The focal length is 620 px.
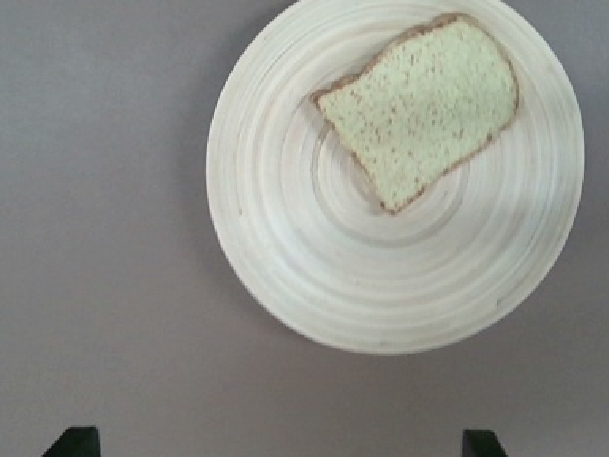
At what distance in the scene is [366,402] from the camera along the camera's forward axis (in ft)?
1.855

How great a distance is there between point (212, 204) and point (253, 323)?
4.79 inches

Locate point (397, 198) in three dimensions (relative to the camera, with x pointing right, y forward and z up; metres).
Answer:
(0.077, 0.508, 0.025)

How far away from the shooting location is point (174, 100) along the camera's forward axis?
0.500 metres

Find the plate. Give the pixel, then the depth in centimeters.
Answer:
(283, 244), 51.2 centimeters

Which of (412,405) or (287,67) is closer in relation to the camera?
(287,67)

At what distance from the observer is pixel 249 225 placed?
500 mm

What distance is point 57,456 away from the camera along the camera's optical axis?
134mm

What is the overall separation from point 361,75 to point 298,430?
32.2cm

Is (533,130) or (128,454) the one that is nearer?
(533,130)

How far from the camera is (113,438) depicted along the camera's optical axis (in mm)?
549

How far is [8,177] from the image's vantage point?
0.498 m

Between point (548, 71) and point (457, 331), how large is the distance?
0.225m

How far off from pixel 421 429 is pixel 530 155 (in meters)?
0.271

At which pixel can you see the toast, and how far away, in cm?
(418, 109), 48.7 cm

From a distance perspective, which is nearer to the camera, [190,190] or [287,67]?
[287,67]

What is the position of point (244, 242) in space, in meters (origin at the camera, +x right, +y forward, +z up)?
(-0.048, 0.499, -0.012)

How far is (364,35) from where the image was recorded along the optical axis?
0.481m

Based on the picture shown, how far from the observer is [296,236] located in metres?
0.516
